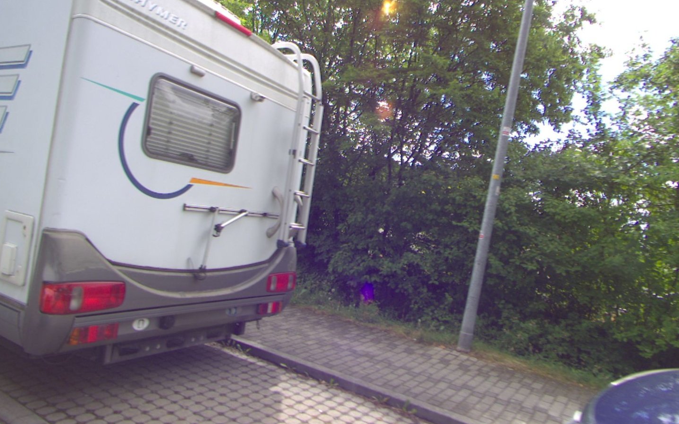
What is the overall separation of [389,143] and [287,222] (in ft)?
22.7

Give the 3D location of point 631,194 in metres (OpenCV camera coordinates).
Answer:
(4.32, -0.25, 6.72)

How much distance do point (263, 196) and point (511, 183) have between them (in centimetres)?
503

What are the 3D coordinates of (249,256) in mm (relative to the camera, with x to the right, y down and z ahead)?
(-746, 359, 3929)

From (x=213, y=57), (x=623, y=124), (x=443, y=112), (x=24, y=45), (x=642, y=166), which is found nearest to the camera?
(x=24, y=45)

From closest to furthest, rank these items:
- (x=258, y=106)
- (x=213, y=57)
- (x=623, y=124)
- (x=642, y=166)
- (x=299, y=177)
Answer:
(x=213, y=57) < (x=258, y=106) < (x=299, y=177) < (x=623, y=124) < (x=642, y=166)

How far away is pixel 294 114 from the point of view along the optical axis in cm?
421

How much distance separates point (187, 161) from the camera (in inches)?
130

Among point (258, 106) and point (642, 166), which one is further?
point (642, 166)

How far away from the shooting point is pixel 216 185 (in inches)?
139

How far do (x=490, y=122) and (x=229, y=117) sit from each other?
5.58 metres

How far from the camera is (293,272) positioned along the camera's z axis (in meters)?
4.28

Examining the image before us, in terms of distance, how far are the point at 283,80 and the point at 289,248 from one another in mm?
1416

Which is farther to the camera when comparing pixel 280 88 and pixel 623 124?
pixel 623 124

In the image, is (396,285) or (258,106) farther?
(396,285)

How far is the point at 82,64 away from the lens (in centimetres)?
265

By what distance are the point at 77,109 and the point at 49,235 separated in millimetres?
681

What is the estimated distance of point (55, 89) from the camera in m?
2.67

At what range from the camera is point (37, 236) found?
2633mm

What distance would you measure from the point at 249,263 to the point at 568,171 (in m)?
5.27

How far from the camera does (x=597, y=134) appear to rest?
21.1ft

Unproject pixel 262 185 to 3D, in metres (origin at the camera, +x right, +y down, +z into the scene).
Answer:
(-0.65, -0.22, 3.96)

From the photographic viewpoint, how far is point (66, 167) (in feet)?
8.61
